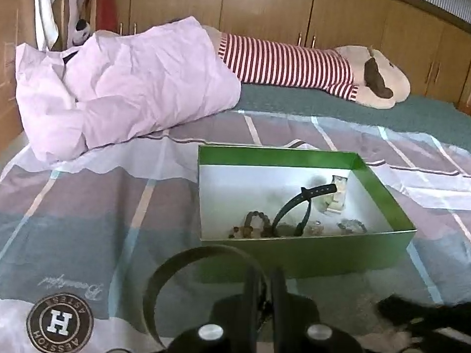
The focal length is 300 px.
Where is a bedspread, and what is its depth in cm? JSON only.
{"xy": [85, 227], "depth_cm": 37.1}
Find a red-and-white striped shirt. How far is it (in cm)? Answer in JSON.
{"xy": [255, 60], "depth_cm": 99.9}
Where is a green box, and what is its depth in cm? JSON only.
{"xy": [241, 180], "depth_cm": 49.9}
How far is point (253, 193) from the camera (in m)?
0.49
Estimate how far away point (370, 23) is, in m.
1.19
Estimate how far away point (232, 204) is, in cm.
46.2
